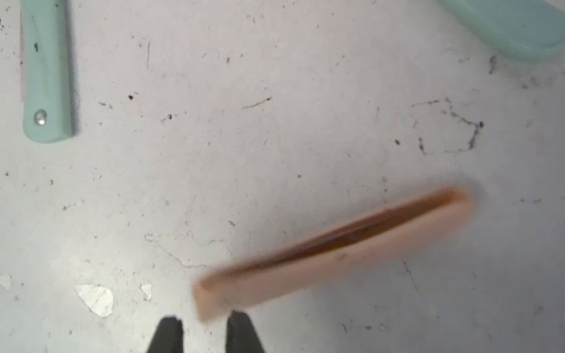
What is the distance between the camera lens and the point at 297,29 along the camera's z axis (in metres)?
0.17

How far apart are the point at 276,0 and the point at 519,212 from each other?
0.396 feet

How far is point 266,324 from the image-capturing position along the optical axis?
0.529ft

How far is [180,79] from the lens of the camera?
0.17 m

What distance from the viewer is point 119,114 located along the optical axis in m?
0.16

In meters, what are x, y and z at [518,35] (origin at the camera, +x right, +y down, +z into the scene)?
(0.085, -0.050, 0.160)

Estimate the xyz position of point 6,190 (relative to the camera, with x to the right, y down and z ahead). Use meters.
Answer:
(-0.129, 0.007, 0.161)

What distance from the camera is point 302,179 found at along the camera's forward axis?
0.539ft

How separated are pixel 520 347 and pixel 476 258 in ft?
0.10

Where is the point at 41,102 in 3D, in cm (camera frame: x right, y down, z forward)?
(-10.8, -3.0, 15.4)

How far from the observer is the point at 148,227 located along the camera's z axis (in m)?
0.16

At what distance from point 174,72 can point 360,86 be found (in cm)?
8.0

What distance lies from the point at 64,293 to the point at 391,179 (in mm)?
144

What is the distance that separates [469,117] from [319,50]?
0.203 ft

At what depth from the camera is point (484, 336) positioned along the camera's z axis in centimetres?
16.3

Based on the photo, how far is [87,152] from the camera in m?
0.16

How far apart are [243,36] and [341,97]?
4.9 cm

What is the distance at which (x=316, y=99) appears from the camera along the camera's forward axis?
0.17 metres
